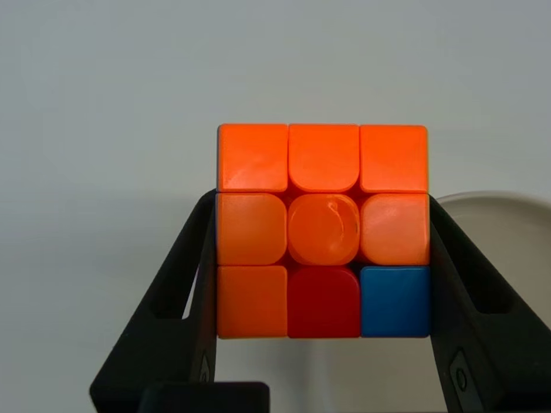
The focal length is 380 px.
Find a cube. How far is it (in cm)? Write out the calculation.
Position in the image: (394, 286)
Opposite edges: (395, 267), (395, 337)
Size in the image = 337 − 267 = 70 px
Physical size ≈ 1.9 cm
Distance = focal length × physical size ÷ size in the image = 380 × 1.9 ÷ 70 = 10.3 cm
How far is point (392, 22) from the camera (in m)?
0.266
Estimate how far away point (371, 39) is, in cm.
26.5
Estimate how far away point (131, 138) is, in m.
0.263
